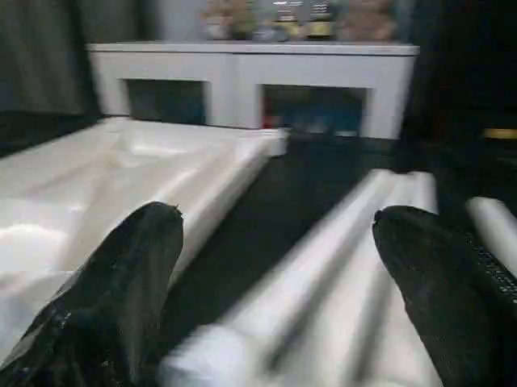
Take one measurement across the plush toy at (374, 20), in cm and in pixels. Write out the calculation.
Physical size ~ 14.8 cm
Edges: (341, 20), (393, 20)
Apparent size = 393 - 341 = 52 px
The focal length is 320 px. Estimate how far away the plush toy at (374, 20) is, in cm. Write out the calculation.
Distance = focal length * physical size / apparent size = 320 * 14.8 / 52 = 91.1 cm
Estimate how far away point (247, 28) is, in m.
1.035
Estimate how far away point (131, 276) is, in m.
0.069
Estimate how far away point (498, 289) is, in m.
0.063
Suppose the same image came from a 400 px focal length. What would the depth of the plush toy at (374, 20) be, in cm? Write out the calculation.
Distance = focal length * physical size / apparent size = 400 * 14.8 / 52 = 113.8 cm
